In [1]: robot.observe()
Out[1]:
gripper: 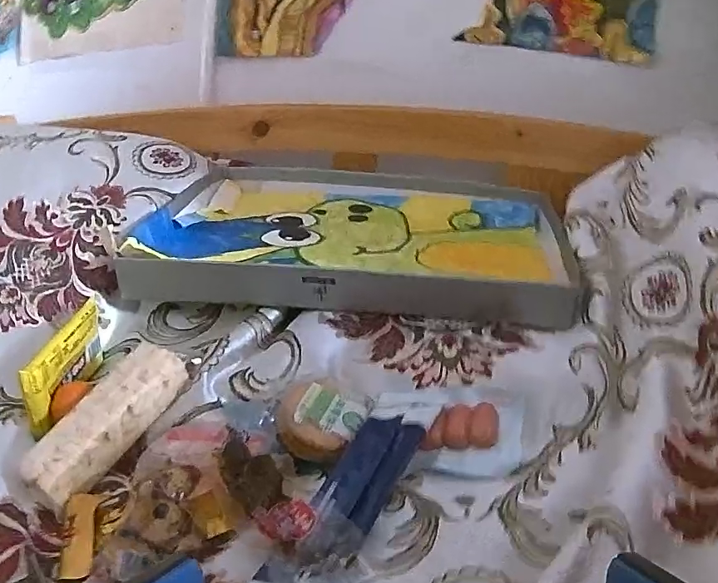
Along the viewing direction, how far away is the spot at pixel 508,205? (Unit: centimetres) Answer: 63.6 cm from the camera.
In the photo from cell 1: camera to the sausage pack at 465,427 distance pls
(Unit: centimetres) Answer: Its depth is about 35.7 cm.
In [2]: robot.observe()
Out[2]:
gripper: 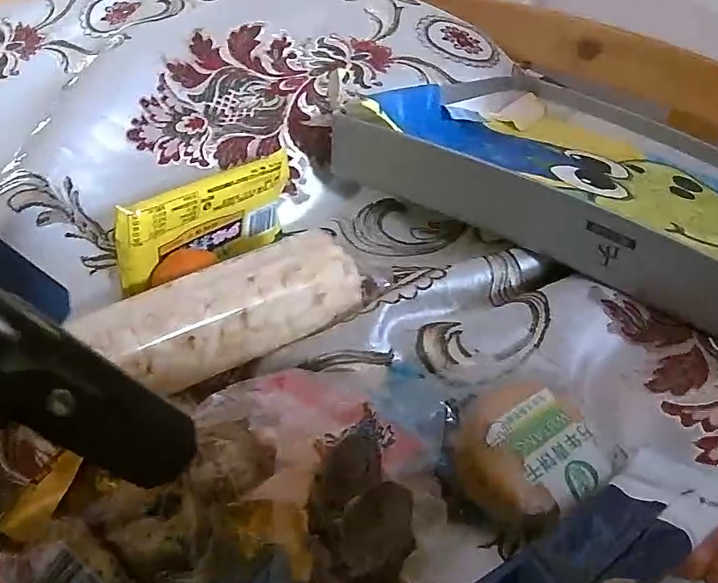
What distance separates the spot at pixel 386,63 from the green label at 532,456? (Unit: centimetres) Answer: Somewhere around 32.9 cm.
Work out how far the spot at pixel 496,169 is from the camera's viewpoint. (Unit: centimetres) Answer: Estimated at 28.0 cm.
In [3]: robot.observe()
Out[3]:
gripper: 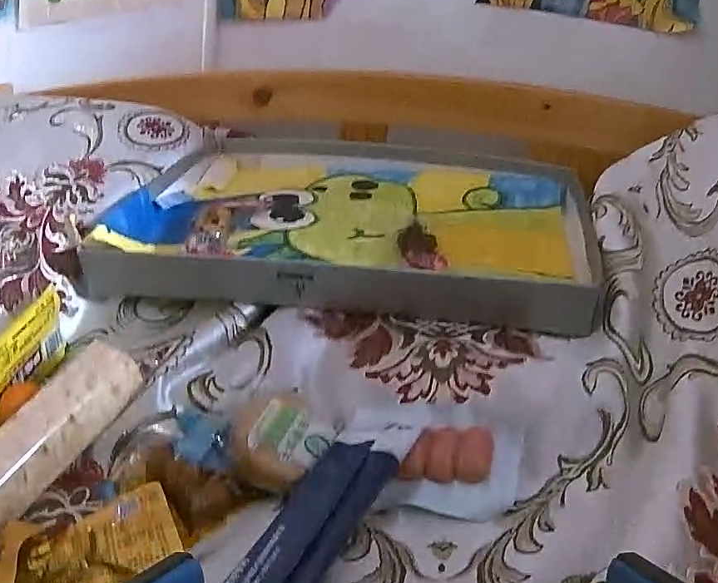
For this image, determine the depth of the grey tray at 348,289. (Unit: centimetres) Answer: Roughly 37.5 cm from the viewpoint.
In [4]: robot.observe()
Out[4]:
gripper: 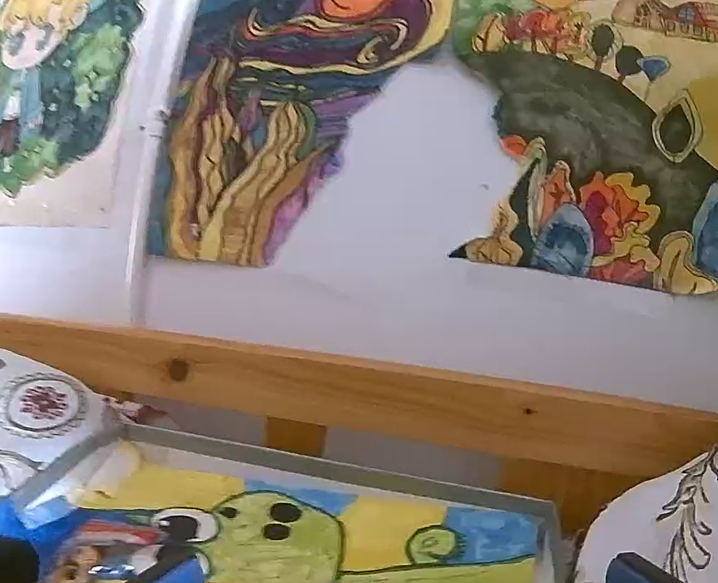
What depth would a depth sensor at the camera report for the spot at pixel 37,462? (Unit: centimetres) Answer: Close to 39.8 cm.
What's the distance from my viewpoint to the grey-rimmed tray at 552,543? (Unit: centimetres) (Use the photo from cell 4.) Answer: Looks like 36.6 cm.
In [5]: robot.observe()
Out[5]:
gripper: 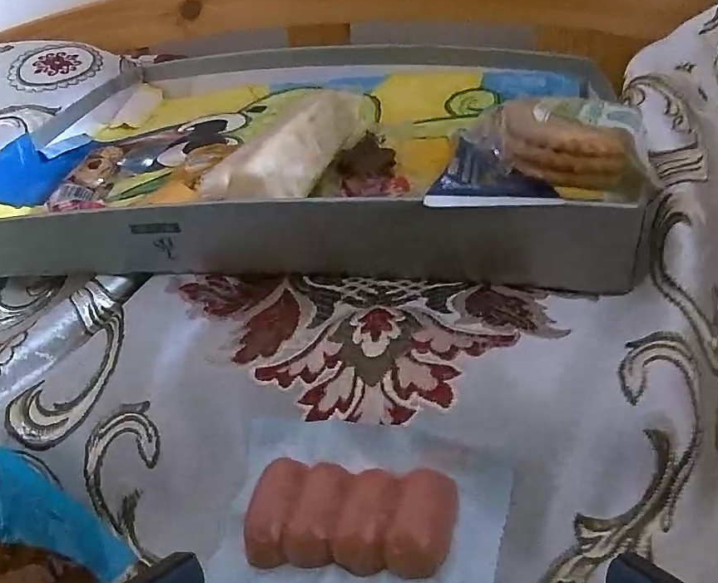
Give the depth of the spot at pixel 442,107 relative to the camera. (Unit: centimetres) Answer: I'd say 39.2 cm.
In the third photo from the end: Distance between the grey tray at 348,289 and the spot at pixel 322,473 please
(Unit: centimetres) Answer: Just about 12.7 cm.
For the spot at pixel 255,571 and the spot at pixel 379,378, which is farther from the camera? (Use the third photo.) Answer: The more distant is the spot at pixel 379,378.
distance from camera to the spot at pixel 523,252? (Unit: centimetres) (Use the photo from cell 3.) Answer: 46.4 cm or so.
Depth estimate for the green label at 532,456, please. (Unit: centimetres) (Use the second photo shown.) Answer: The green label at 532,456 sits about 18.9 cm away.
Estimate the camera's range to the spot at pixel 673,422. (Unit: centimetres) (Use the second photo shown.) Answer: That's 21.4 cm.
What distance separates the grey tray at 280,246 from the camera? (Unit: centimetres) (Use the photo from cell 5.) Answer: Estimated at 23.2 cm.
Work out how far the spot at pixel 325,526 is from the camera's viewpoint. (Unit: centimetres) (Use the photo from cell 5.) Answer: It's 16.5 cm away.
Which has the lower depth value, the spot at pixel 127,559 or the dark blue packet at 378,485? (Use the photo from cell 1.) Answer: The spot at pixel 127,559 is the nearer one.
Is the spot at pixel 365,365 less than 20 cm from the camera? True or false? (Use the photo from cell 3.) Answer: False
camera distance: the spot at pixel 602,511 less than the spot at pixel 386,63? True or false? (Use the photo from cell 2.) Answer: True
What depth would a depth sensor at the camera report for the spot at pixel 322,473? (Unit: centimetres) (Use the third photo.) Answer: The spot at pixel 322,473 sits about 28.2 cm away.
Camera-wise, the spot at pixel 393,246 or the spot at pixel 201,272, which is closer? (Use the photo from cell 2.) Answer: Going with the spot at pixel 201,272.
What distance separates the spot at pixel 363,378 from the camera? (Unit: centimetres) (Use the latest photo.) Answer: Looks like 19.7 cm.
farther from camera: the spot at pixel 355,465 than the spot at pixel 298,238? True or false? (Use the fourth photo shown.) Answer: False
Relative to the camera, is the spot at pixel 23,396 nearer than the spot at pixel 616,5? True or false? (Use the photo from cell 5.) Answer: True
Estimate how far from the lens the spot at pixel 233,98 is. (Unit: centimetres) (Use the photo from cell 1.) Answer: 75.0 cm or so.
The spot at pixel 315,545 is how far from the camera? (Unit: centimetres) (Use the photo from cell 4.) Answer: Around 38.7 cm.
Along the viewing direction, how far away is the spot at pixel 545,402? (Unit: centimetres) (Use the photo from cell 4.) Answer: It's about 43.3 cm away.
